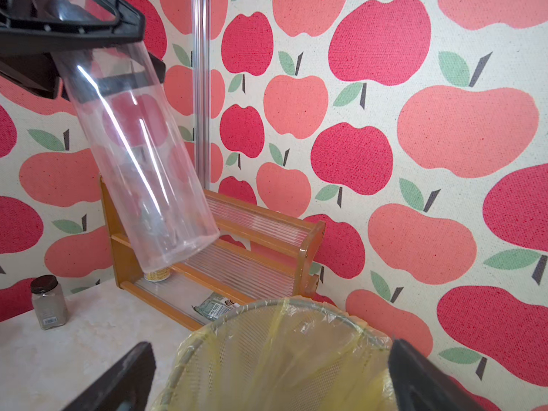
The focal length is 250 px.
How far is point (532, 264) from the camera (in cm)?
39.8
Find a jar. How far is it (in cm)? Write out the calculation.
Position in the image: (48, 296)
Endpoints: (41, 276), (55, 326)
Apparent size = √((55 − 41)² + (326 − 276)²) = 52 px
Real size ≈ 11.1 cm
Depth = focal length × real size ÷ apparent size = 250 × 11.1 ÷ 52 = 53.4 cm
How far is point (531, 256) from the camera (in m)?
0.397
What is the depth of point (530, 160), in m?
0.378
